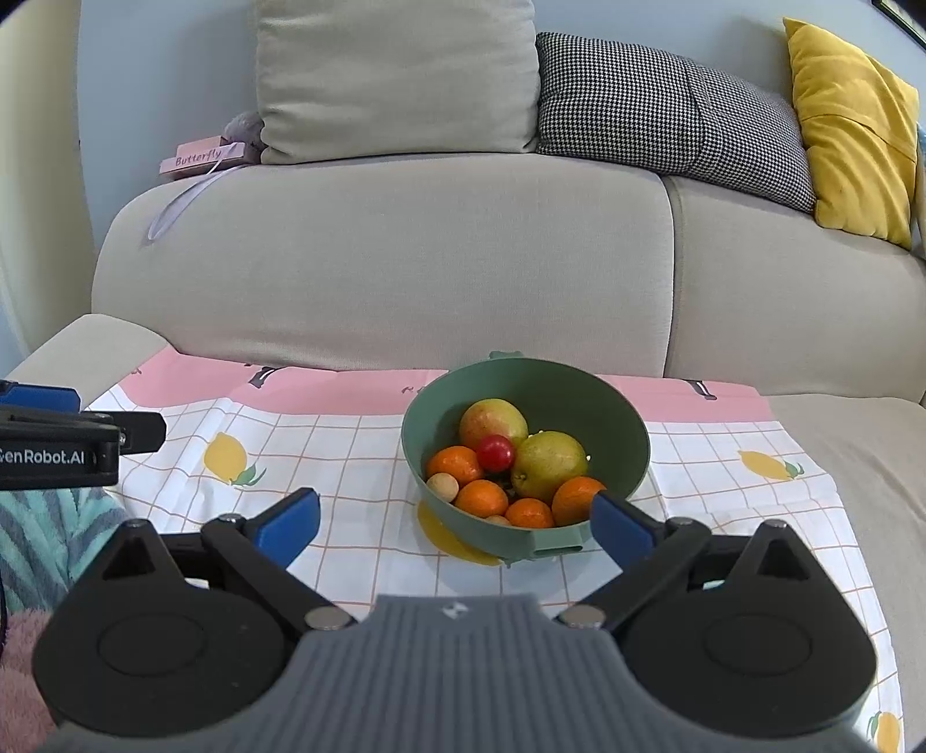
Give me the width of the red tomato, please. 32 mm
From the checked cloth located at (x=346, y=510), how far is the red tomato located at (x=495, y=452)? 138 mm
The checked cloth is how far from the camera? 358 mm
